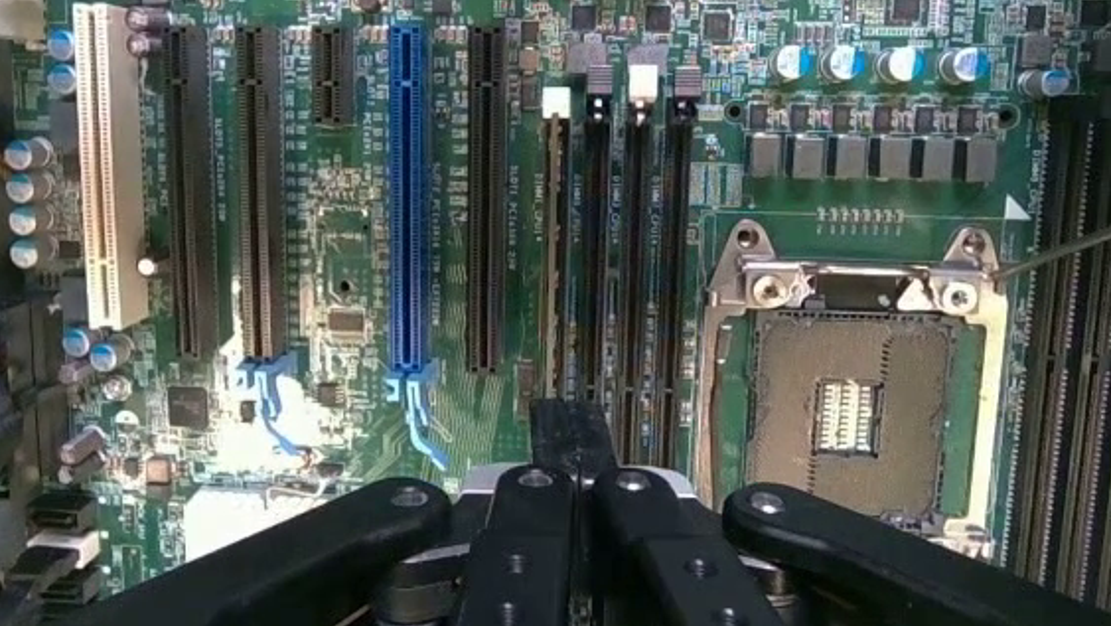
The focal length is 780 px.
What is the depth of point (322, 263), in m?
0.213
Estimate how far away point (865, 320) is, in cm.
19.9
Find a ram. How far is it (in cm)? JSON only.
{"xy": [555, 257], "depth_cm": 20.4}
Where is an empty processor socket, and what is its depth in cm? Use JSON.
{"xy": [851, 405], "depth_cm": 20.2}
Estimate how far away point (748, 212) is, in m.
0.199
